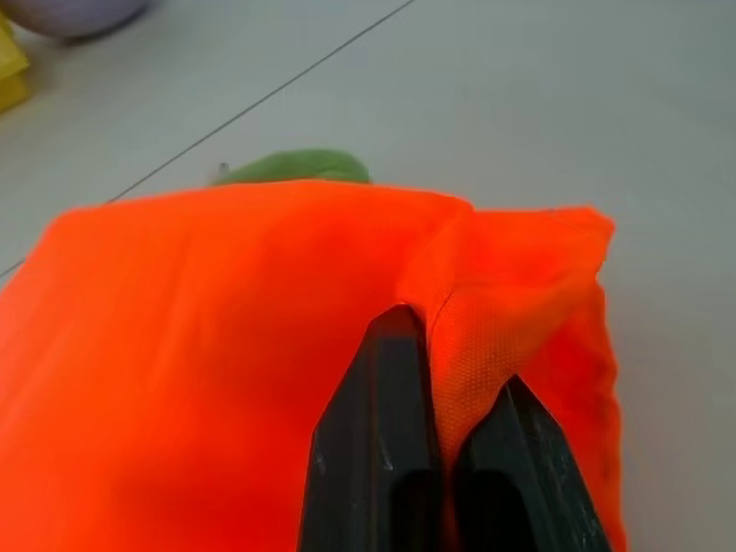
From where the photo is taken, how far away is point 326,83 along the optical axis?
27.7 cm

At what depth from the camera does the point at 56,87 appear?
1.132 feet

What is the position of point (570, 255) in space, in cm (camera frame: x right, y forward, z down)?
(3.5, 9.2, -0.4)

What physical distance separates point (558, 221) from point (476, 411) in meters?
0.054

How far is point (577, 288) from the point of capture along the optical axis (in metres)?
0.081

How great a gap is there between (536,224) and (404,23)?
0.777 ft

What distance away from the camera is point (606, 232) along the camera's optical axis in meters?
0.105

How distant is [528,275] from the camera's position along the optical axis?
81 mm

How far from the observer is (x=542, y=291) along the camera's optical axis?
0.076 meters

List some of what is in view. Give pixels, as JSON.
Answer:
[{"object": "orange pouch", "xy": [209, 389]}]

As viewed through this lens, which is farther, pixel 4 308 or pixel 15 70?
pixel 15 70

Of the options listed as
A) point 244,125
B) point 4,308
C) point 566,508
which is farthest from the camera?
point 244,125

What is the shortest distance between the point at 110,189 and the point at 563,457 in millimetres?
257

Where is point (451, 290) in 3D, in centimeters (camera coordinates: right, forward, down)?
(1.2, 7.4, 0.2)

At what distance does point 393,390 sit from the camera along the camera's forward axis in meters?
0.067

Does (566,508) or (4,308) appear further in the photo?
(4,308)

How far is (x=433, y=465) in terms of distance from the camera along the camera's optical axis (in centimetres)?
6.0
